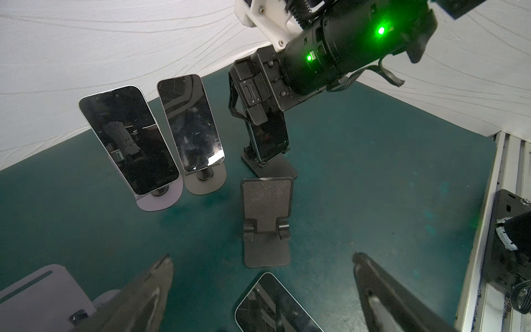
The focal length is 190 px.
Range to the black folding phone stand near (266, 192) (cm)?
24.0cm, roughly.
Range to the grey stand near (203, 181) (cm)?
36.7cm, roughly.
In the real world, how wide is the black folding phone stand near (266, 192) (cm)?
6.6cm wide.
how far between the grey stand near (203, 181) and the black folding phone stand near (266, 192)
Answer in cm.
That's roughly 17.5cm.
